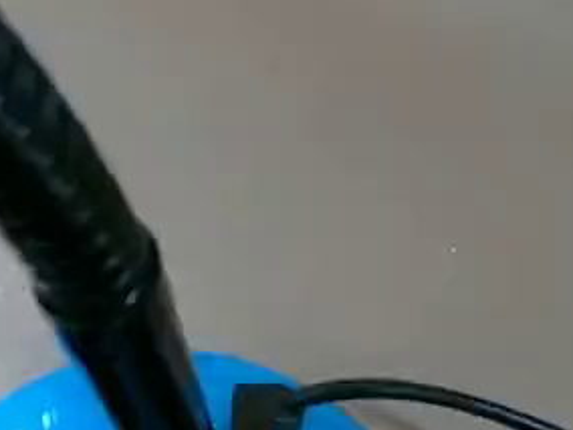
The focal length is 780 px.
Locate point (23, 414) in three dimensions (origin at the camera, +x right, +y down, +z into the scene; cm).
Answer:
(-6.3, 4.7, 18.7)

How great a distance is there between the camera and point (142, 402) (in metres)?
0.09

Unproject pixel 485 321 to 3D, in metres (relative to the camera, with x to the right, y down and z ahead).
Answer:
(0.050, 0.027, 0.203)

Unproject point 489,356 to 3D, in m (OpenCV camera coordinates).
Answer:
(0.050, 0.034, 0.199)

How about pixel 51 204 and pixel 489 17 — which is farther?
pixel 489 17

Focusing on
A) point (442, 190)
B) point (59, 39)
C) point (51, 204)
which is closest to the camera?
point (51, 204)

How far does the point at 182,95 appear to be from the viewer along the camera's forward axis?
0.24 metres

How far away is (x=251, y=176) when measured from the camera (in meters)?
0.23

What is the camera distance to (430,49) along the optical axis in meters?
0.24

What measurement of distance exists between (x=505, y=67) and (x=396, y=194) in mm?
55

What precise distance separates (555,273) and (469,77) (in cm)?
6.6

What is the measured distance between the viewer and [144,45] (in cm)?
25.7

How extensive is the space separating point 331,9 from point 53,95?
0.21 metres

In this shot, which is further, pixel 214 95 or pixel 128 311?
pixel 214 95

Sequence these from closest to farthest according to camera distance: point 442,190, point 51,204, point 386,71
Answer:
point 51,204, point 442,190, point 386,71

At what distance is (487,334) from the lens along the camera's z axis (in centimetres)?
20.1

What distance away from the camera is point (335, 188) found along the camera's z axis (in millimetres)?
225

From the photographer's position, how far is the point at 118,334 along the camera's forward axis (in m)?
0.07

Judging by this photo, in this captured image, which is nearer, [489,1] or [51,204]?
[51,204]

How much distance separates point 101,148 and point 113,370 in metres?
0.17

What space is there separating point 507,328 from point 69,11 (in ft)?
0.59

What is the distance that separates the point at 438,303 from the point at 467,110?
0.06 meters

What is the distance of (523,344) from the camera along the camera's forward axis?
0.20 metres
